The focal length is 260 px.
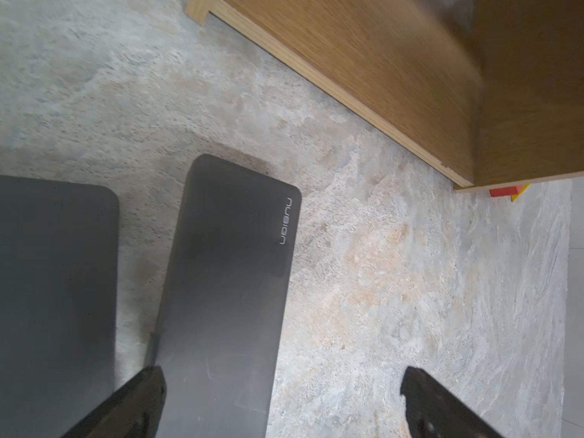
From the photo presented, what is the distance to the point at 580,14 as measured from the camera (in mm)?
246

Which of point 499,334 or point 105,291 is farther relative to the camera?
point 499,334

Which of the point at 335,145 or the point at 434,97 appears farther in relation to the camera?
the point at 434,97

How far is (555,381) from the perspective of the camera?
0.494 metres

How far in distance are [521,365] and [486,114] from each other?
1.212 ft

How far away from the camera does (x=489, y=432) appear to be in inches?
2.52

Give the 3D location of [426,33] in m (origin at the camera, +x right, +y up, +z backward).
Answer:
(0.124, 0.160, -0.250)

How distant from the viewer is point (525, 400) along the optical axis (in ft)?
1.357

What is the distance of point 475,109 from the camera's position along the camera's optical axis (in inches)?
11.60

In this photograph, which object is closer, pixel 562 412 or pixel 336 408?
pixel 336 408

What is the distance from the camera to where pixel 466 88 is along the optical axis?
285 millimetres

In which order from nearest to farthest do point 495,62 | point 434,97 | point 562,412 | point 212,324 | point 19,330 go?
point 19,330
point 212,324
point 434,97
point 495,62
point 562,412

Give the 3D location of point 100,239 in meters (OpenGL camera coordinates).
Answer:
(-0.081, -0.008, -0.107)

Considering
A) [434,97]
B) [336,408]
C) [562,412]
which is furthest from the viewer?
[562,412]

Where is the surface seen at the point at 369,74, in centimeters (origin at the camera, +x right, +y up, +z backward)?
(5.9, 10.4, -20.6)

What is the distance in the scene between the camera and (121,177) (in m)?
0.133

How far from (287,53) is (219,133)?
0.066m

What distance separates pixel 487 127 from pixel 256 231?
291 mm

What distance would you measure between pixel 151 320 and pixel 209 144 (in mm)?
100

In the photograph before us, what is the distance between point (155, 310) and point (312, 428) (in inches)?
5.67

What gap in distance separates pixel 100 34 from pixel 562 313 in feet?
2.624

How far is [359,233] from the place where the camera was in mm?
224

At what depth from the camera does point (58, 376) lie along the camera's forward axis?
0.320 ft
